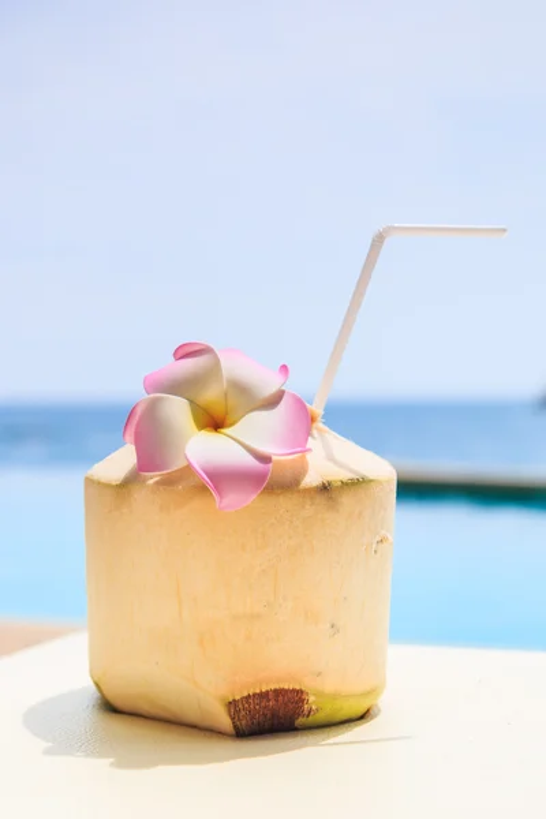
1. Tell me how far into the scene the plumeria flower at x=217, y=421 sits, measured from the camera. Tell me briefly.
The plumeria flower at x=217, y=421 is at a depth of 52.3cm.
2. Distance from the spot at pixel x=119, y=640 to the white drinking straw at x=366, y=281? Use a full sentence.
The actual distance between the white drinking straw at x=366, y=281 and the spot at pixel x=119, y=640 is close to 17.8cm.
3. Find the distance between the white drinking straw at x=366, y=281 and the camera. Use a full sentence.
The distance between the lens and the white drinking straw at x=366, y=281 is 54.4cm.
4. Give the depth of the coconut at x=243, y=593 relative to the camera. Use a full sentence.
Judging by eye, the coconut at x=243, y=593 is 50.8cm from the camera.
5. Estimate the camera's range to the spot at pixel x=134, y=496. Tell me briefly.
The spot at pixel x=134, y=496 sits 51.9cm from the camera.
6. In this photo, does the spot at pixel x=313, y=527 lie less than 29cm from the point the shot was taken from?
No
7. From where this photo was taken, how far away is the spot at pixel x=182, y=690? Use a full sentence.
Relative to the camera, the spot at pixel x=182, y=690 sits at a depth of 51.9cm.
